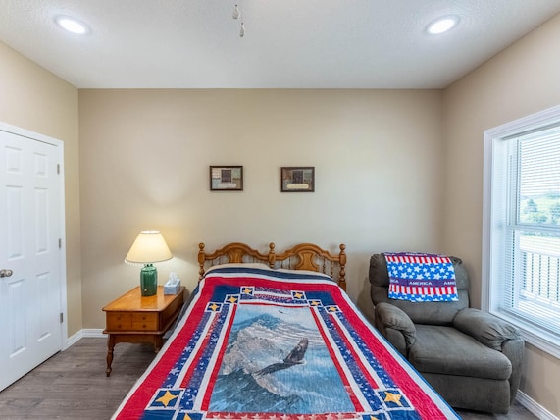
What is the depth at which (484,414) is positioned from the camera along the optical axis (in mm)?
1911

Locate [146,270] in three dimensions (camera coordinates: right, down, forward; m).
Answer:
(-1.33, 0.60, 2.45)

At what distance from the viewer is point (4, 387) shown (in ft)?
6.41

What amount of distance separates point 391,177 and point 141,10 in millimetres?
2674

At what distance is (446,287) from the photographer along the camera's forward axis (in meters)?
2.45

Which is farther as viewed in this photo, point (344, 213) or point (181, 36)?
point (344, 213)

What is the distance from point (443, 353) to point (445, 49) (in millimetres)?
2389

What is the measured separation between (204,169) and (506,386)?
309cm

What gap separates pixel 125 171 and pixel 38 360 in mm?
1972

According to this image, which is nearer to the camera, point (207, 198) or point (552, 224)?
point (552, 224)

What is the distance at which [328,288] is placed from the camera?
7.92 ft

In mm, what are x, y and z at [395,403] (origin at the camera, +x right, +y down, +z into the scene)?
(497, 839, 1122)

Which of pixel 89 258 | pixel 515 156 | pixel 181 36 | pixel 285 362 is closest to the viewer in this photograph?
pixel 285 362

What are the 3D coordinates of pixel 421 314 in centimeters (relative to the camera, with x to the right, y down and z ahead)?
(129, 96, 239)

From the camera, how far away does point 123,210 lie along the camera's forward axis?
2.76 metres

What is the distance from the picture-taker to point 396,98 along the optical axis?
2883mm

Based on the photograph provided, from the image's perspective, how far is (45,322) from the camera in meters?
2.34

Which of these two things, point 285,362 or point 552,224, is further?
point 552,224

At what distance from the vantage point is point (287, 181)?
9.29 ft

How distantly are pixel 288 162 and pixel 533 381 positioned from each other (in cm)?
269

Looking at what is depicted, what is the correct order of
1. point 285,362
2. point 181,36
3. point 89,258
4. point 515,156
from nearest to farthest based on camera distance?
point 285,362
point 181,36
point 515,156
point 89,258

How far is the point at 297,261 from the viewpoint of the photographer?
9.39 feet

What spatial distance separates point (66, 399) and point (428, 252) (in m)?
3.61
